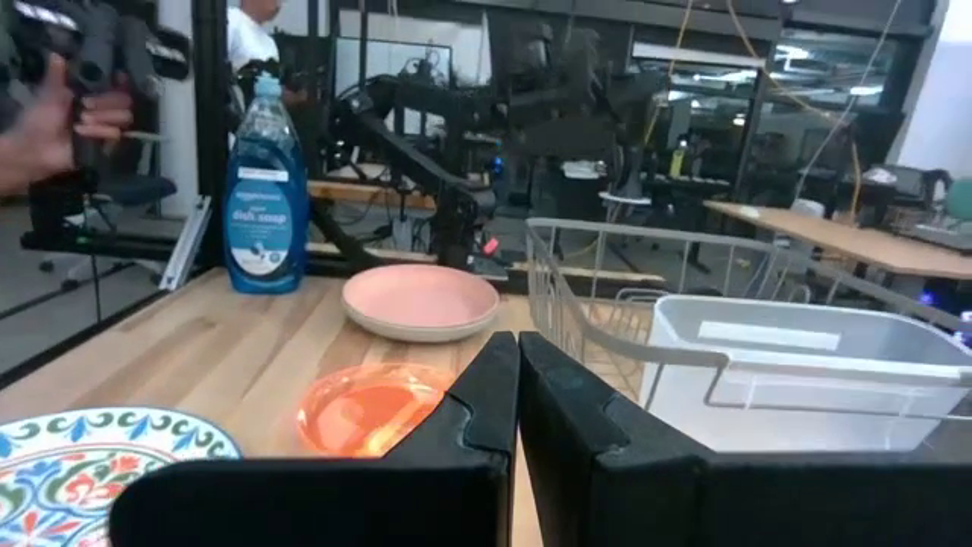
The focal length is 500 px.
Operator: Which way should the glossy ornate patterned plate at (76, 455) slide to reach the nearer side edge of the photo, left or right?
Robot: left
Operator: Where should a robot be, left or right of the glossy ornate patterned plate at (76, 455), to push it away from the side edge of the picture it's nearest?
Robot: left
